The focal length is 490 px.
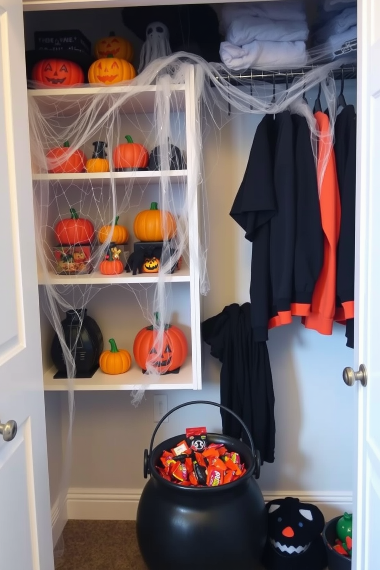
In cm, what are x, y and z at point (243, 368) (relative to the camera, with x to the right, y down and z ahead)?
(21, 33, 193)

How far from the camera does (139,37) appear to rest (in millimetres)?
1824

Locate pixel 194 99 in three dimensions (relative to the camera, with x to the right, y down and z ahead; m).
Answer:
(0.01, -0.61, 1.62)

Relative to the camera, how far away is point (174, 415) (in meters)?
2.17

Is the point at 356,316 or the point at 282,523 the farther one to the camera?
the point at 282,523

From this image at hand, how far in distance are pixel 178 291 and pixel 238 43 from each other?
37.8 inches

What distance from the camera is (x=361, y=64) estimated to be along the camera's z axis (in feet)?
4.09

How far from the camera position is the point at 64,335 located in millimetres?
1893

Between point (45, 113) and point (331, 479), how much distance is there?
1.92 m

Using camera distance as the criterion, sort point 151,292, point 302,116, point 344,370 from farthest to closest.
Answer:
1. point 151,292
2. point 302,116
3. point 344,370

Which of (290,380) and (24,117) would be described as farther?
(290,380)

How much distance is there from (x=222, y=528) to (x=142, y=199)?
1.23 m

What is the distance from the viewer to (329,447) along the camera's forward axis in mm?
2158

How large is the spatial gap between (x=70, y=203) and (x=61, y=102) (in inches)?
15.9

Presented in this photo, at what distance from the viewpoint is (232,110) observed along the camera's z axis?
1.92 meters

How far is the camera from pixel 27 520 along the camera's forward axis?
4.18 ft

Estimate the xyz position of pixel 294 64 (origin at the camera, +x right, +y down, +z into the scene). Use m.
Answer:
(0.36, -0.76, 1.68)

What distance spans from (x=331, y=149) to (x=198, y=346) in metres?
0.82

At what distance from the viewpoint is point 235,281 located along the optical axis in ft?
6.79

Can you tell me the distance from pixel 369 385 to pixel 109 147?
44.0 inches

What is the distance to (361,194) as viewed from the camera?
1.26 meters

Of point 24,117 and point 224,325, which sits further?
point 224,325

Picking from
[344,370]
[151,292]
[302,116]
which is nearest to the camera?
[344,370]
